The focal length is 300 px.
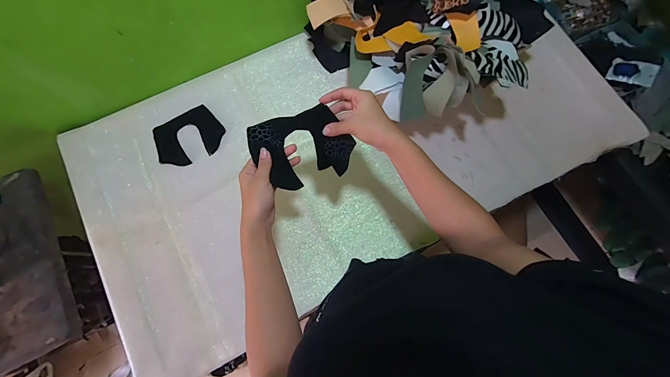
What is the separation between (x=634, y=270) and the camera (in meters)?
1.057

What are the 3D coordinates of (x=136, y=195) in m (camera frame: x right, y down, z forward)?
(-0.431, 0.016, 0.641)

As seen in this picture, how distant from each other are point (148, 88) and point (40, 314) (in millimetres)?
517

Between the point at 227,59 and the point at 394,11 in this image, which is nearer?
the point at 394,11

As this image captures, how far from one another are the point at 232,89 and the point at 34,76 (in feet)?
1.153

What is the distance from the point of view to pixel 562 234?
1361 mm

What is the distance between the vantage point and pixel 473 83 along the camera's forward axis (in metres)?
0.509

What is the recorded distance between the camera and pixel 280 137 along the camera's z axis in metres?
0.436

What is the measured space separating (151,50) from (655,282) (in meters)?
1.636

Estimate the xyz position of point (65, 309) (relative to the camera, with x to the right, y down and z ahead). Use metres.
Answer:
(-0.533, 0.239, 0.585)

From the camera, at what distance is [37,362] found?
1.148 meters

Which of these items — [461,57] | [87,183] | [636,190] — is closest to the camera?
[461,57]

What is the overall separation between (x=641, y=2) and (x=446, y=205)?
1101 millimetres

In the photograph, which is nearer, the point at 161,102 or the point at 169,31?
the point at 169,31

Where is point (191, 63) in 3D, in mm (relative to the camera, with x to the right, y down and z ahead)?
(-330, -288, 679)

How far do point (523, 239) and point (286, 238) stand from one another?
3.651 feet

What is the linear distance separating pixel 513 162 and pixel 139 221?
833mm

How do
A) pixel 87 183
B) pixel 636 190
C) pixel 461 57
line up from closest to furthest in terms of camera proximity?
1. pixel 461 57
2. pixel 87 183
3. pixel 636 190

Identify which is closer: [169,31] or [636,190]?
[169,31]

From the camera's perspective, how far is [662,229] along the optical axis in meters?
0.777

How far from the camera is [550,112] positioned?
2.295ft

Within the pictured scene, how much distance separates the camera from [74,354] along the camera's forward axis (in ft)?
4.104

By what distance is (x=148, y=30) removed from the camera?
0.567 metres
